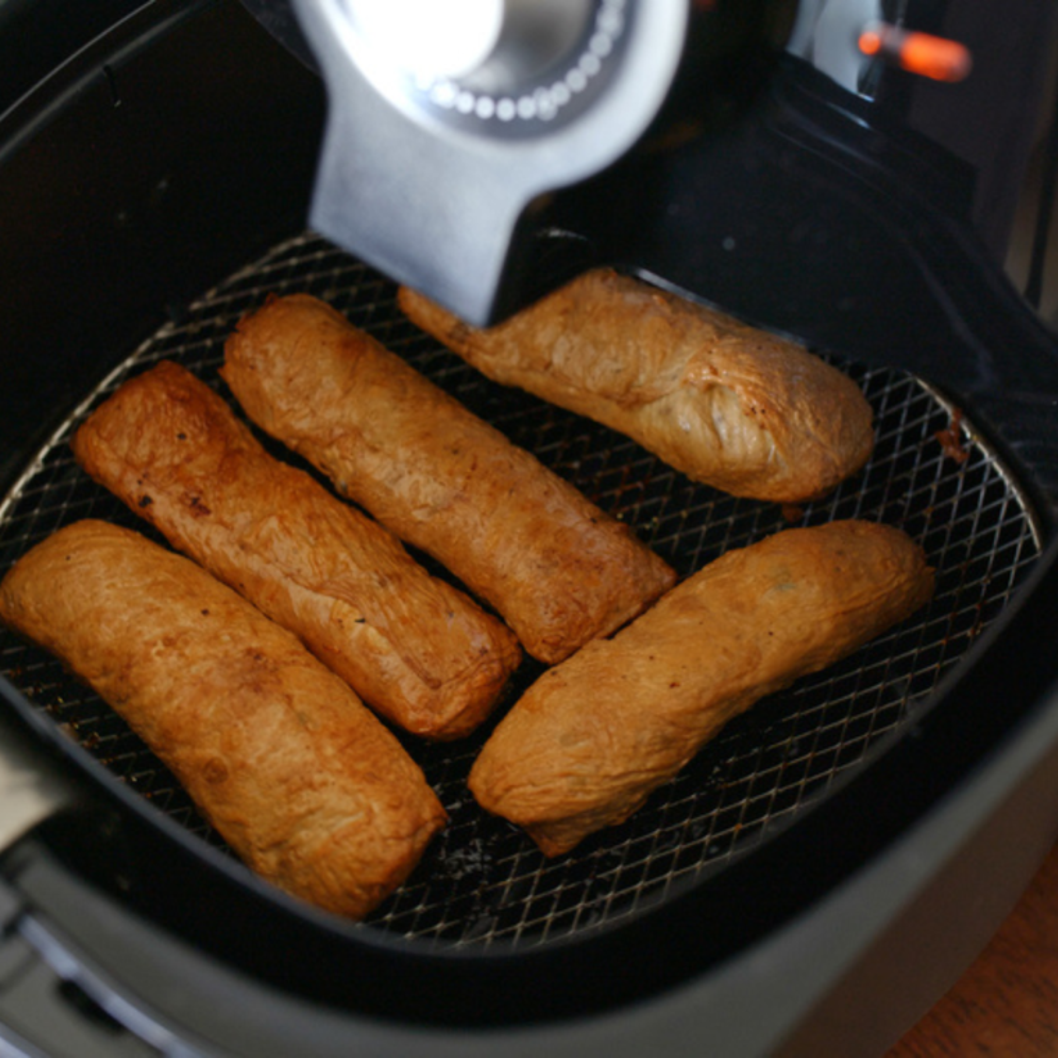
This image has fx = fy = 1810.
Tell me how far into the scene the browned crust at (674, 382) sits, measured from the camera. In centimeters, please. The camera is 38.5 cm from the browned crust at (674, 382).
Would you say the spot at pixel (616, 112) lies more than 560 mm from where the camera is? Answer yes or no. no
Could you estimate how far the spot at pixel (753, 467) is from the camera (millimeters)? Roughly 376 mm.
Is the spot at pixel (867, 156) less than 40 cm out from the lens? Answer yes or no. yes
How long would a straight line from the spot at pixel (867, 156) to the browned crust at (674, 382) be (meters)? They're about 0.125 m apart.
